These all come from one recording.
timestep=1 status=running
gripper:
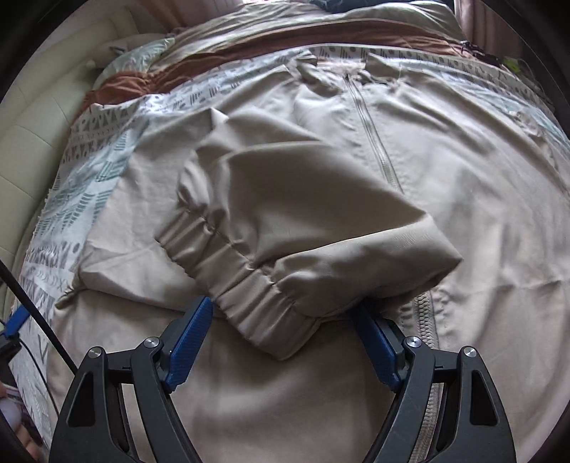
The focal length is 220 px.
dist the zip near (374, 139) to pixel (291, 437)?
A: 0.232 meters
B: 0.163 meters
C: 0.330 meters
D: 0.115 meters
A
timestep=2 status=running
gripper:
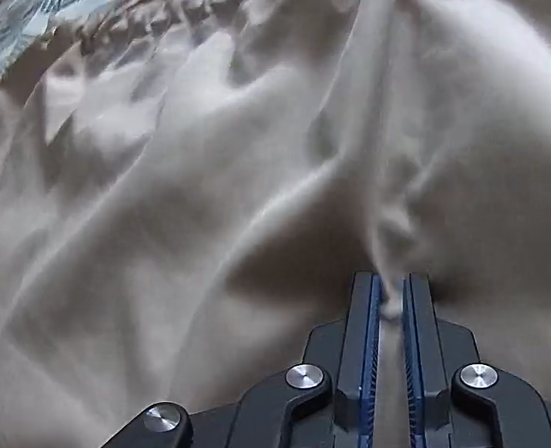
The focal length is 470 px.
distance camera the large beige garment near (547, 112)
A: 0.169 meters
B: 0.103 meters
B
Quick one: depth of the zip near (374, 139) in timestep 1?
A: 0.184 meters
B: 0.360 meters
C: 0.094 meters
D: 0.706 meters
A
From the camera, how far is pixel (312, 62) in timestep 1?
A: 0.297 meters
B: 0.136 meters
A
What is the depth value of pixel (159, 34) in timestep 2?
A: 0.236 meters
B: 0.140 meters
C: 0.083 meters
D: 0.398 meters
A
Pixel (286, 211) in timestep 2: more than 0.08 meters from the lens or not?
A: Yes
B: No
A
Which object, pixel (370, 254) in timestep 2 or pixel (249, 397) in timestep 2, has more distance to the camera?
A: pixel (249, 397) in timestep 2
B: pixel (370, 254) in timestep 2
B
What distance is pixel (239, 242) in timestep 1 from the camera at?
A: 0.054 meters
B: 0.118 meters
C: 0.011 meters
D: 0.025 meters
B
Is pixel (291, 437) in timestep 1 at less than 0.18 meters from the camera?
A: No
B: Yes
B
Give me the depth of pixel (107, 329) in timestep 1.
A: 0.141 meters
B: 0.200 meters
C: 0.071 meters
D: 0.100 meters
A
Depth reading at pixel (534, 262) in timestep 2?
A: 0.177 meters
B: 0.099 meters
B
